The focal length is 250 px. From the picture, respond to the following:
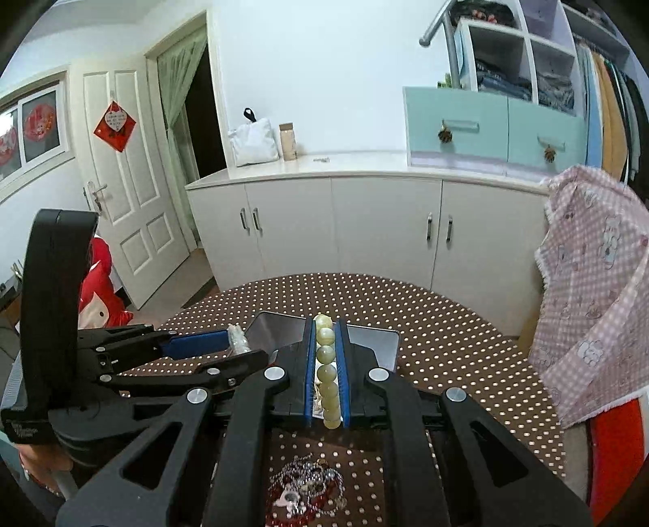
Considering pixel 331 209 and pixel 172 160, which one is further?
pixel 172 160

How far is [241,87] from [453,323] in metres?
1.548

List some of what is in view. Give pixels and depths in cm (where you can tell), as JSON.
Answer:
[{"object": "cream bead bracelet", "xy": [327, 357]}, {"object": "pendant", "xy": [237, 343], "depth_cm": 16.8}]

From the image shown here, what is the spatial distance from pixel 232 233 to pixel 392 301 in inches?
37.78

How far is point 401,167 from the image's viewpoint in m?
0.780

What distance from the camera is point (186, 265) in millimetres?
1982

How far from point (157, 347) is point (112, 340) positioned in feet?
0.115

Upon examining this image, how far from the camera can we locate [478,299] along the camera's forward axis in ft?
2.756

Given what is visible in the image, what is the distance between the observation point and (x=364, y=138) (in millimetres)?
1110

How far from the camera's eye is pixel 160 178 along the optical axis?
171.7cm

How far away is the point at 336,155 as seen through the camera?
3.737 ft

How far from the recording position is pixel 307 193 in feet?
2.888

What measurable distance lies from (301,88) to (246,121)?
0.396 m

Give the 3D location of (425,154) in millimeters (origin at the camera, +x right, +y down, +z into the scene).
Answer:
(351, -382, 750)

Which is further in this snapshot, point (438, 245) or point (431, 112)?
point (438, 245)

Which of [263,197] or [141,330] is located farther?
[263,197]

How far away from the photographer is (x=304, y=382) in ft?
0.252

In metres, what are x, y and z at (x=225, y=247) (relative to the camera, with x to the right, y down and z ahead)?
(-0.482, -0.094, 1.183)
